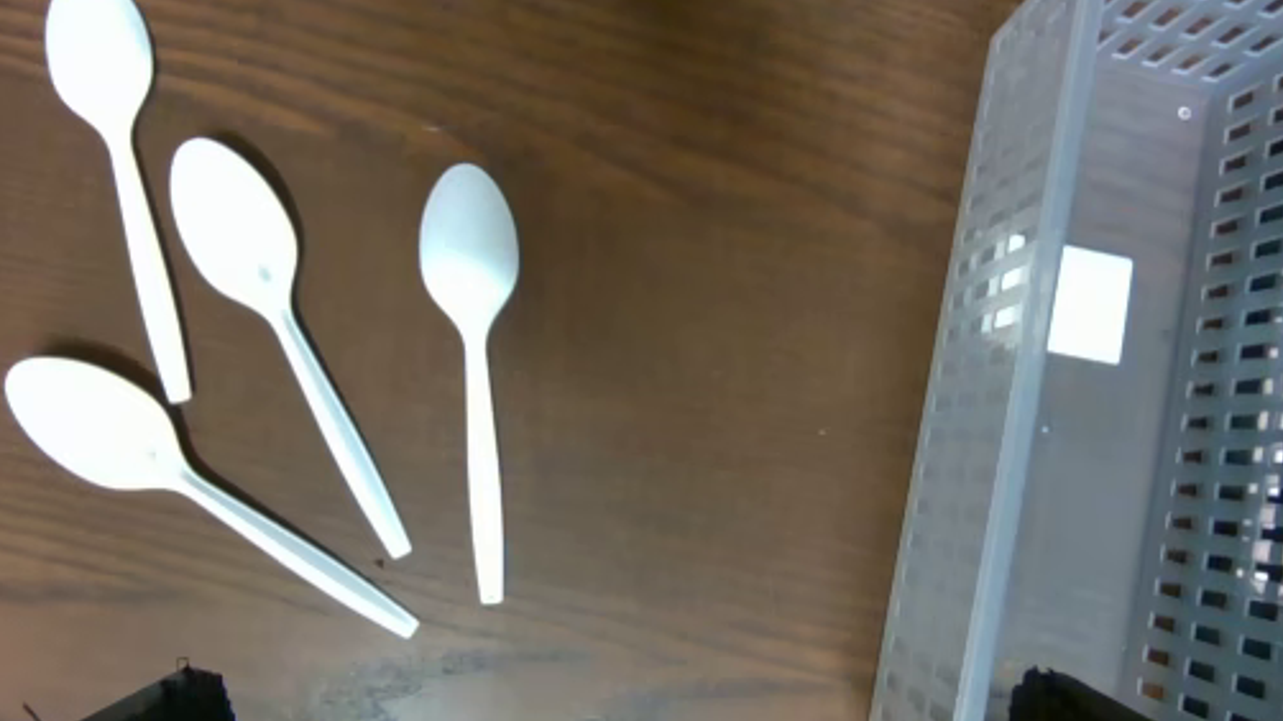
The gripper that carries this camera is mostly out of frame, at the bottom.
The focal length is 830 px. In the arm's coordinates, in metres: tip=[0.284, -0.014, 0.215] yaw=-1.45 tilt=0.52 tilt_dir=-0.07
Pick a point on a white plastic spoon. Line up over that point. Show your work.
White plastic spoon: pixel (98, 42)
Spot straight below the gripper: (544, 543)
Gap right in the image ≈ -0.171 m
Gap up in the image ≈ 0.186 m
Image right, in the arm's axes = (cos(yaw), sin(yaw)) = (cos(-1.45), sin(-1.45)) = (0.121, -0.993)
Image up, in the arm's axes = (-sin(yaw), cos(yaw)) = (0.993, 0.121)
Move = gap right * image right + gap up * image up = -0.171 * (0.121, -0.993) + 0.186 * (0.993, 0.121) = (0.164, 0.192) m
New position = tip + move = (0.284, -0.014) + (0.164, 0.192) = (0.448, 0.178) m
Length of the move = sqrt(0.164^2 + 0.192^2) = 0.253 m
Lined up before moving (within 0.02 m)? 0.253 >= 0.02, so no
